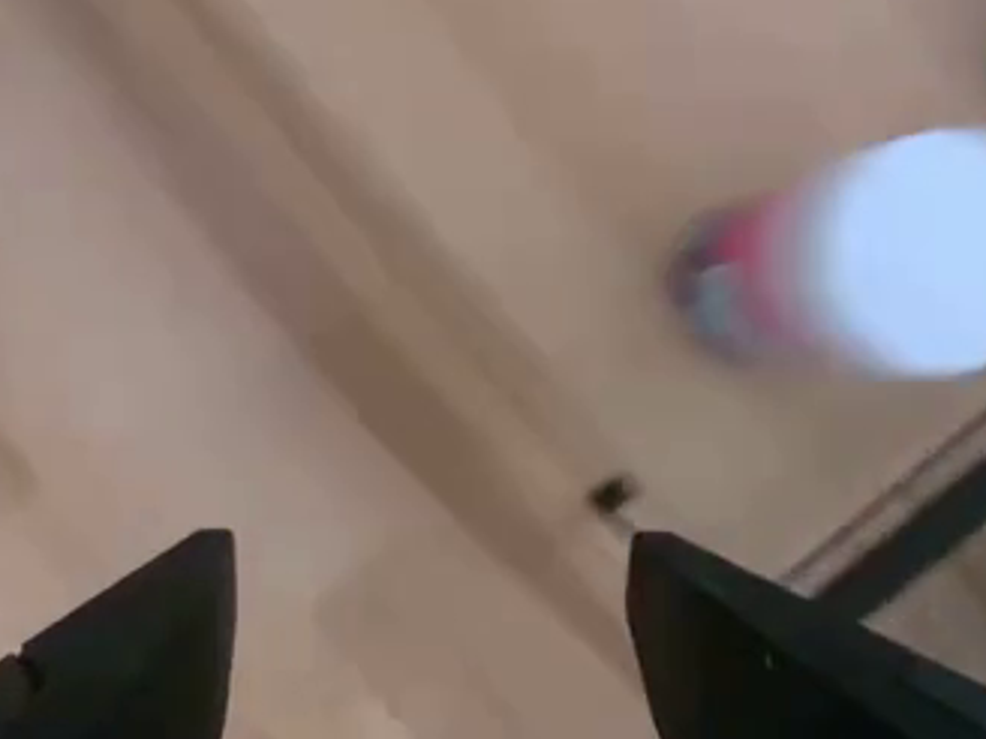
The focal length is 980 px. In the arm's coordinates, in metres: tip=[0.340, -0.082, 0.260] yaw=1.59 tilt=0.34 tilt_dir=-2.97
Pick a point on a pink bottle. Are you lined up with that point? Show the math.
Pink bottle: at (888, 259)
Spot straight below the gripper: (413, 434)
Offset right in the image ≈ 0.070 m
Offset up in the image ≈ 0.040 m
Image right, in the arm's axes = (cos(yaw), sin(yaw)) = (cos(1.59), sin(1.59)) = (-0.019, 1.000)
Image up, in the arm's axes = (-sin(yaw), cos(yaw)) = (-1.000, -0.019)
Move = offset right · image right + offset up · image up = 0.070 · (-0.019, 1.000) + 0.040 · (-1.000, -0.019) = (-0.041, 0.069) m
Goal = tip + move = (0.340, -0.082) + (-0.041, 0.069) = (0.299, -0.013) m
Distance to move = √((-0.041)² + 0.069²) = 0.080 m
Lined up (within 0.02 m)? 0.080 ≥ 0.02, so no
